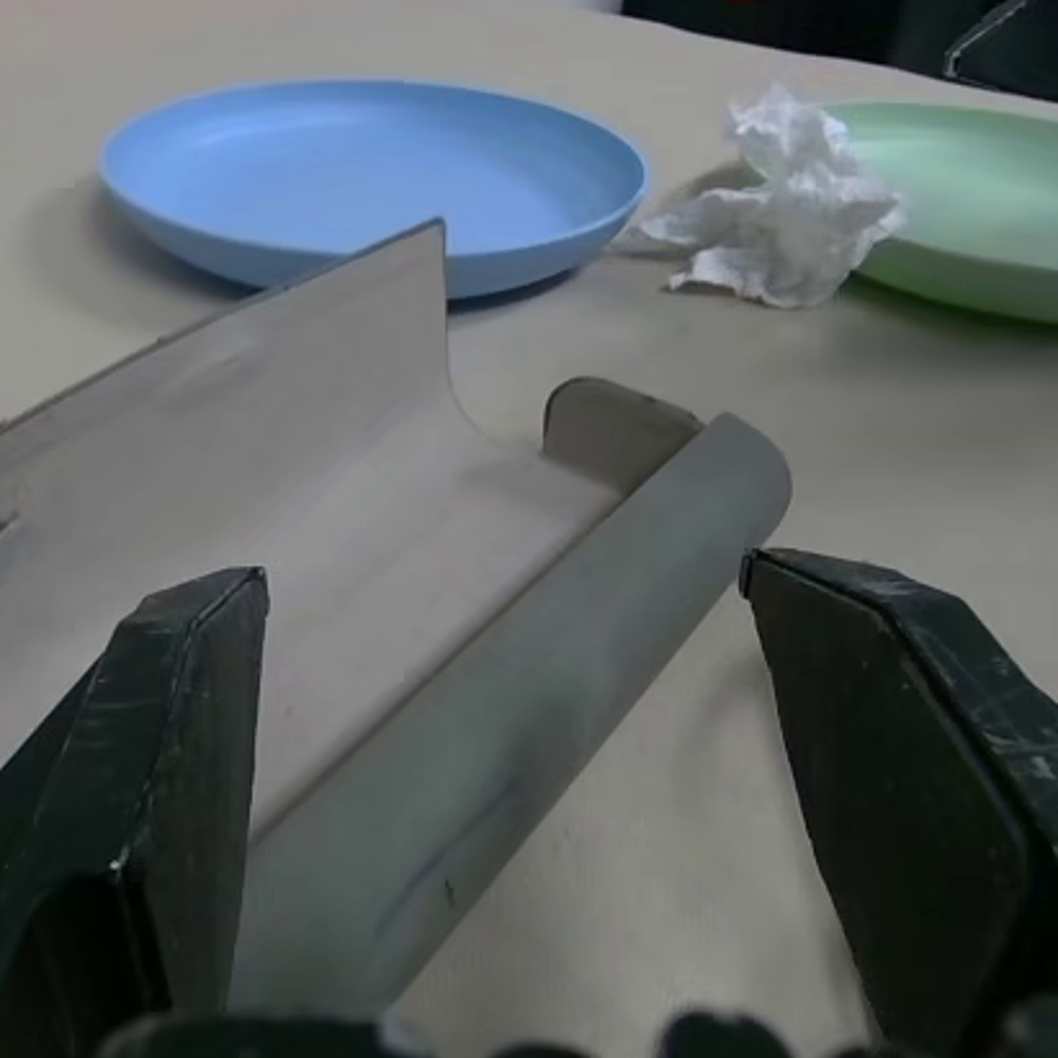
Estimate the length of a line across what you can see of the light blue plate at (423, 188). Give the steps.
True size ≈ 17.7 cm
Opposite edges: (100, 171), (638, 200)
Size in pixels = √((638 − 100)² + (200 − 171)²) = 539 px
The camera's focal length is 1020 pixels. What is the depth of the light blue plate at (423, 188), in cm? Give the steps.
Distance from the camera = focal length × true size / size in pixels = 1020 × 17.7 / 539 = 33.5 cm
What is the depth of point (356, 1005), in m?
0.118
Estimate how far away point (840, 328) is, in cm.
31.0
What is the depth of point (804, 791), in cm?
9.3
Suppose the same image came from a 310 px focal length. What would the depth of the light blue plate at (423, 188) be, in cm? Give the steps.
Distance from the camera = focal length × true size / size in pixels = 310 × 17.7 / 539 = 10.2 cm
